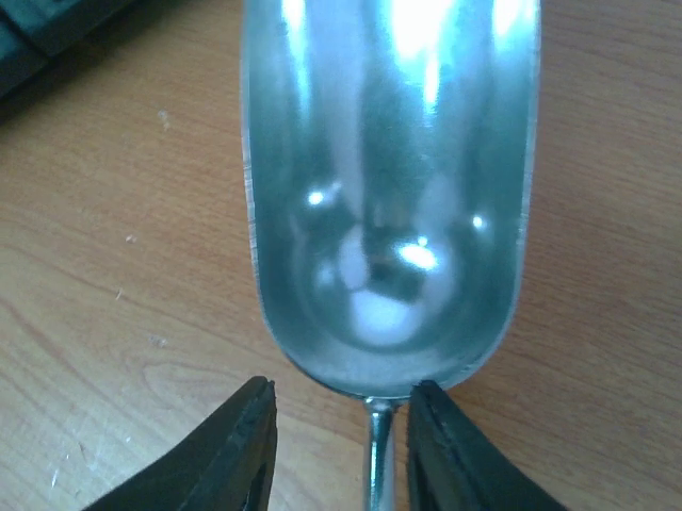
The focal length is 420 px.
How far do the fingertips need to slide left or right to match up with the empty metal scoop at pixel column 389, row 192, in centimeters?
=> 1.2 cm right
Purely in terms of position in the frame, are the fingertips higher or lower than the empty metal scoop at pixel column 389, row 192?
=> lower
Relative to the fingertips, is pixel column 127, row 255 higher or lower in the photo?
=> higher
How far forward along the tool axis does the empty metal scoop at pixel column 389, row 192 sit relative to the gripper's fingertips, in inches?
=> approximately 1.6 in
